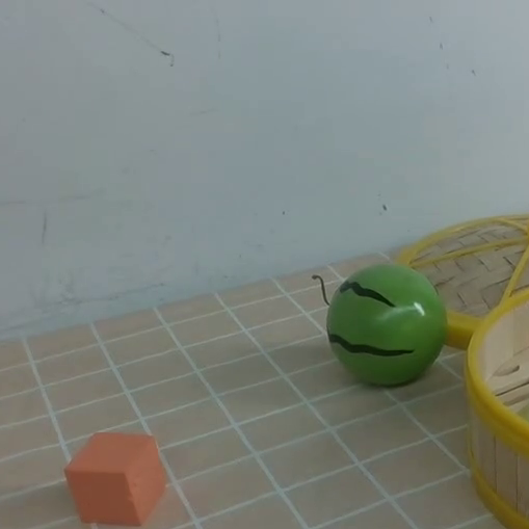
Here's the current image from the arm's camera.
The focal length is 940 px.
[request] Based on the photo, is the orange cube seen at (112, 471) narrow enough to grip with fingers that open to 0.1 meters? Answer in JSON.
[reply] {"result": true}
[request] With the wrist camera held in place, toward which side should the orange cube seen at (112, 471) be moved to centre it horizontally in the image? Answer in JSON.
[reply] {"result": "right"}
